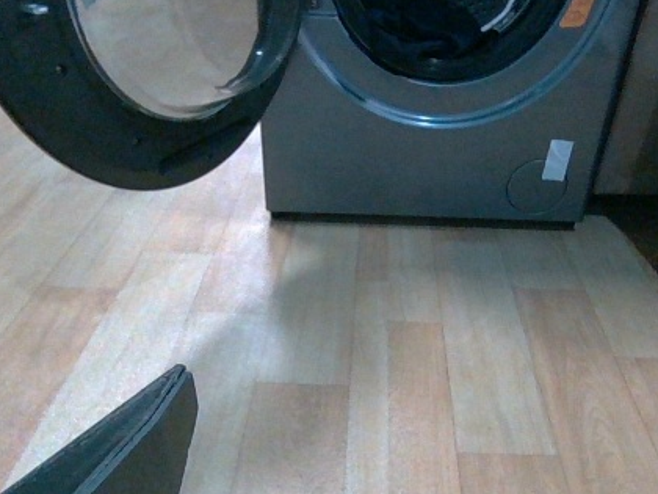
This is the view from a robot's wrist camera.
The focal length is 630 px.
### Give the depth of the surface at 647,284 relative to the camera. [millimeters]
1057 mm.

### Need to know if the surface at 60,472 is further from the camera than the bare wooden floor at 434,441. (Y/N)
N.

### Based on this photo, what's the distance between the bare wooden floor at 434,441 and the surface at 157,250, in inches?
23.9 in.

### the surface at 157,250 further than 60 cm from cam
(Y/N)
Y.

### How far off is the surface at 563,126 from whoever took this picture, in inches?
41.1 in.

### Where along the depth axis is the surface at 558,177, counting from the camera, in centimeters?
109.8 cm.

